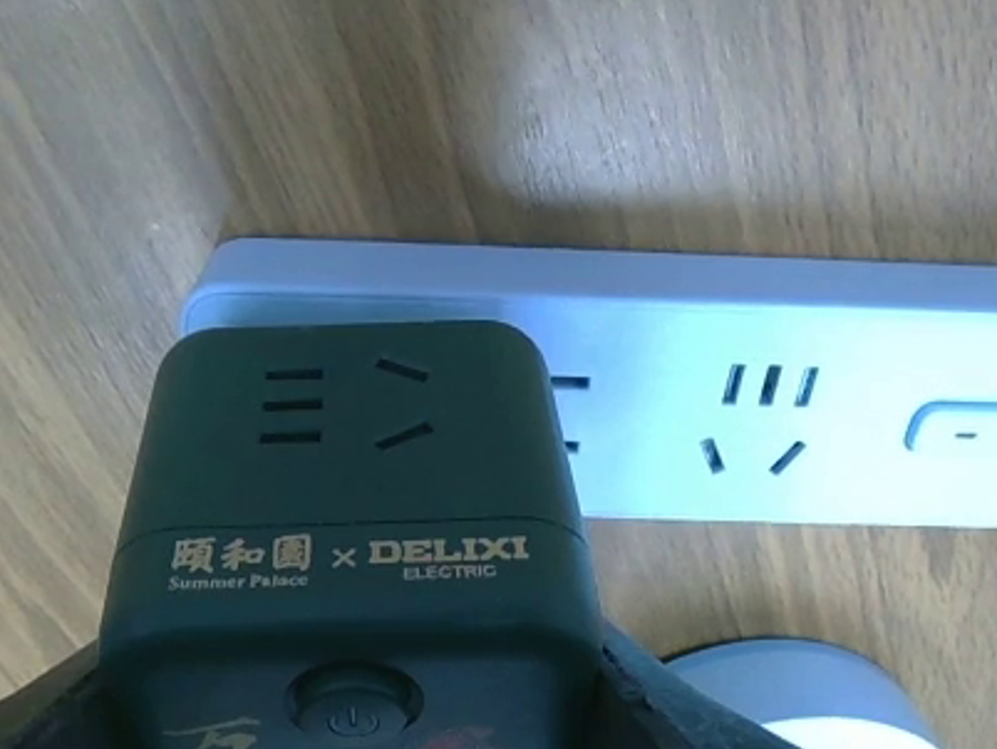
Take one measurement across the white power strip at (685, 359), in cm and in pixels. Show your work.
True span ≈ 4.7 cm
Edges: (679, 517), (689, 256)
Span in pixels = √((689 − 679)² + (517 − 256)²) = 261 px
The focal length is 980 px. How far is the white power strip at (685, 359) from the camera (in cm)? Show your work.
Depth = focal length × true span ÷ span in pixels = 980 × 4.7 ÷ 261 = 17.6 cm
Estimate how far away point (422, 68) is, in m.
0.163
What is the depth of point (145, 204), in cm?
17.6
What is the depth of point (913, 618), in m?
0.233
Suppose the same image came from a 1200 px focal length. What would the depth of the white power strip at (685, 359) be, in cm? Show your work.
Depth = focal length × true span ÷ span in pixels = 1200 × 4.7 ÷ 261 = 21.6 cm
